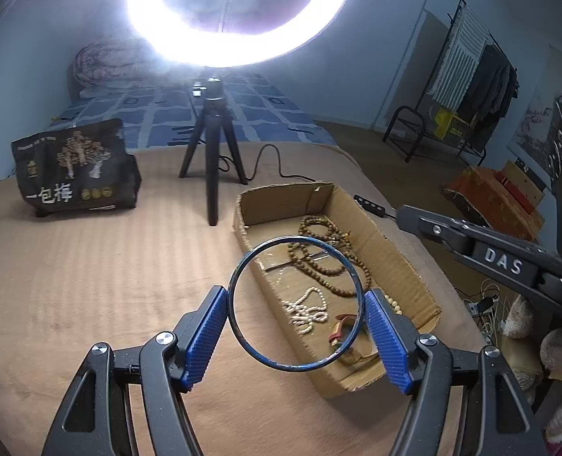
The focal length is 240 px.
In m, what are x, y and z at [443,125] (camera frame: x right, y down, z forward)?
(1.396, -0.898, 1.601)

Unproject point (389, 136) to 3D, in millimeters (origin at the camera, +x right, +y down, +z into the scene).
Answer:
(994, -854, 1949)

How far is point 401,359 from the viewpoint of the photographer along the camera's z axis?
0.067 m

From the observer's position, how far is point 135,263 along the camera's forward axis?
0.879 ft

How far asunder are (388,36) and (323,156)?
5.518 ft

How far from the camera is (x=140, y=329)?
0.698ft

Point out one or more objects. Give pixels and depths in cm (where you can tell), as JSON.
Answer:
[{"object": "thin dark-blue bangle", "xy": [295, 304]}, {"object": "cardboard box", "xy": [407, 283], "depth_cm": 28.2}, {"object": "brown blanket", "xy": [98, 287], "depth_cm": 22.8}]

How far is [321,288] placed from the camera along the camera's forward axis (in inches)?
11.84

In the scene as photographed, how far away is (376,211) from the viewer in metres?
0.447

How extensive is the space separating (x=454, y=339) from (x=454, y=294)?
3.95 inches

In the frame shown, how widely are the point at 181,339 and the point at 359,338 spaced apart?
0.238 meters

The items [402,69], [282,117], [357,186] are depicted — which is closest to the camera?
[357,186]

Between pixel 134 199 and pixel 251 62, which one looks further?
pixel 134 199

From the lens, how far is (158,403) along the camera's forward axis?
4.6cm

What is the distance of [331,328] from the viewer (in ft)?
0.851

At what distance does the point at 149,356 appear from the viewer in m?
0.064

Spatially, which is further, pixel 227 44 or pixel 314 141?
pixel 314 141

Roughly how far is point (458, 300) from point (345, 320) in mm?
270
